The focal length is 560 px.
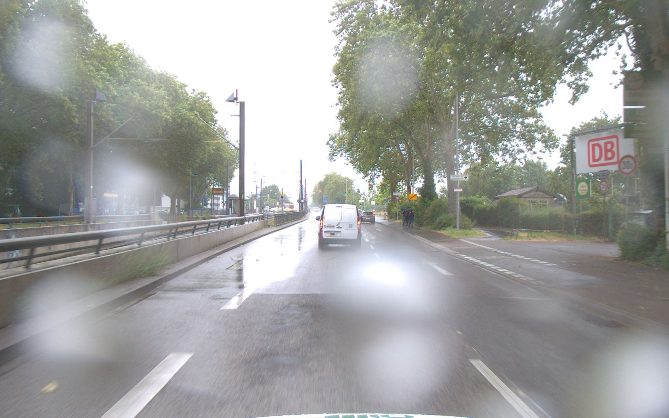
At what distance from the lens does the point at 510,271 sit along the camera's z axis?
15.0 m

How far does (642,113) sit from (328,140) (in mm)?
65194

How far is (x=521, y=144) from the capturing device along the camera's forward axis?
45084mm

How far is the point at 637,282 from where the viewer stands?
1178 centimetres

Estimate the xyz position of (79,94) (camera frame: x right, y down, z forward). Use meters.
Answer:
(-20.49, -8.36, 44.25)

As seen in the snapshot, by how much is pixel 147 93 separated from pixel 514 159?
38.0 meters

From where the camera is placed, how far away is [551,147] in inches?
1680

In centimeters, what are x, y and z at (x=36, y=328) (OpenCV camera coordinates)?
(-349, 135, 647)

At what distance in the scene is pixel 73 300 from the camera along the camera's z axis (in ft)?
27.1

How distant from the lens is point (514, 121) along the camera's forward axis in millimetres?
45574

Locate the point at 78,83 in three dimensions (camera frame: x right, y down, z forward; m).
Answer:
(-20.23, -9.04, 43.55)

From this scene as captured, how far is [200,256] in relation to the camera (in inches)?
633

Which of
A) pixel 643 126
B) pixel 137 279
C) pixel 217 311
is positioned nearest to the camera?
pixel 217 311

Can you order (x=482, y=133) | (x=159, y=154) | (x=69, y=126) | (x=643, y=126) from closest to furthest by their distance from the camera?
(x=643, y=126) → (x=482, y=133) → (x=69, y=126) → (x=159, y=154)

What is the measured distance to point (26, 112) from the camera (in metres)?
47.6

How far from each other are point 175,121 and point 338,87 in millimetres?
24656

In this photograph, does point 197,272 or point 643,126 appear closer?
point 197,272

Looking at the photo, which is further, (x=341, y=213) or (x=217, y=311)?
(x=341, y=213)

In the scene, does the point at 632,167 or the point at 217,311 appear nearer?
the point at 217,311

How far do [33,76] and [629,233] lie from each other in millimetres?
39763

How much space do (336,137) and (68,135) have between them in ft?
114

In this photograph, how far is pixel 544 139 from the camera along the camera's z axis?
42.7 meters

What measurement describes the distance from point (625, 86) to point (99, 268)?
13.4 m
